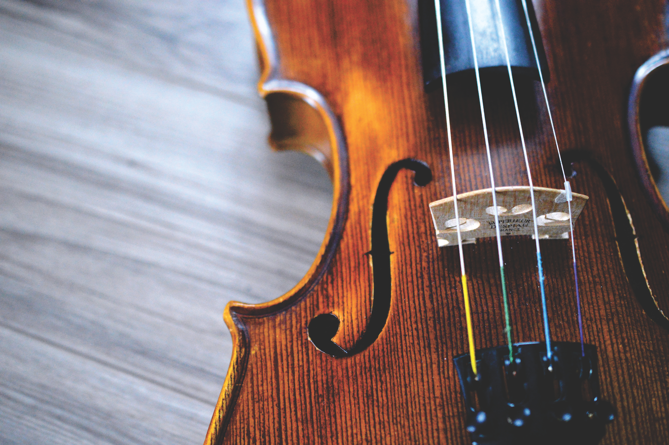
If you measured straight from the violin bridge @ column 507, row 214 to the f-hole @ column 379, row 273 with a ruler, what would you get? 4.0 centimetres
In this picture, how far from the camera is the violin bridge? 15.7 centimetres
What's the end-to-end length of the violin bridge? 4.2 centimetres
